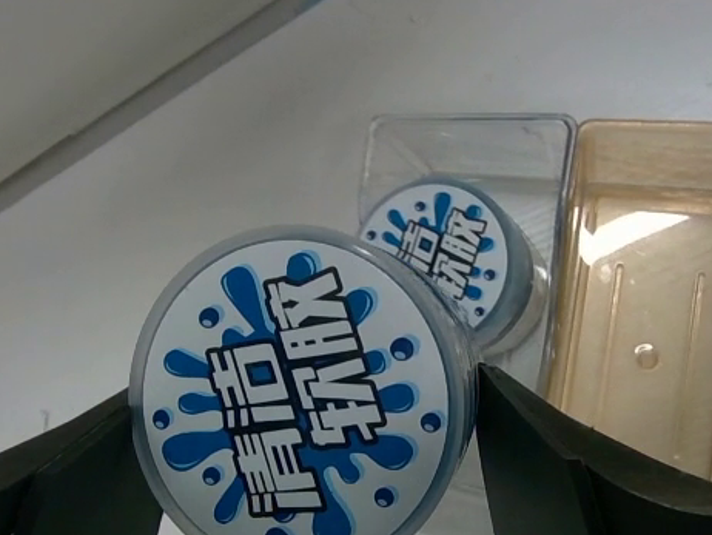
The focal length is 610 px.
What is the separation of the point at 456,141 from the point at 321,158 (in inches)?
2.83

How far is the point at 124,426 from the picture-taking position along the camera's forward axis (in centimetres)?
10.9

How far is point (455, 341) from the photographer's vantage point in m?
0.106

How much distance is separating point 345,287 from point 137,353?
4.3 centimetres

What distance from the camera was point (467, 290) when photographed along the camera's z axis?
21.2cm

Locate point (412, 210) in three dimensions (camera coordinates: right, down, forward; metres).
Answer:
(0.020, -0.021, 0.225)

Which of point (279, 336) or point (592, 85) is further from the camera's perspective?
point (592, 85)

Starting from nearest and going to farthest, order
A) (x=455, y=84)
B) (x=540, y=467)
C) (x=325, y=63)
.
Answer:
(x=540, y=467) < (x=455, y=84) < (x=325, y=63)

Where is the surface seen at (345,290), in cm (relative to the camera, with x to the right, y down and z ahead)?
(-0.2, 0.4, 10.7)

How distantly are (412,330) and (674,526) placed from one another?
0.180ft

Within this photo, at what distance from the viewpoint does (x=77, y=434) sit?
0.099 m

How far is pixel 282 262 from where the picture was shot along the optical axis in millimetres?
110

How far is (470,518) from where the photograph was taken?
0.274 m

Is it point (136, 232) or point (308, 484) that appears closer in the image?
point (308, 484)

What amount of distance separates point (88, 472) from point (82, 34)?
0.298 metres

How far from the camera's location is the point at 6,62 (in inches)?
12.62

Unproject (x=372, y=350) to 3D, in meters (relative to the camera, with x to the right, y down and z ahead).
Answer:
(0.003, 0.015, 0.106)

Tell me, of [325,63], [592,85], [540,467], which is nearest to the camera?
[540,467]

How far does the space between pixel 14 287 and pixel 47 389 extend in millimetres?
71

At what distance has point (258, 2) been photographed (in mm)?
353

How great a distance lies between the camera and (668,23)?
0.275 m

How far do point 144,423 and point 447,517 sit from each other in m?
0.203

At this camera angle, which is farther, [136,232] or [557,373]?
[136,232]
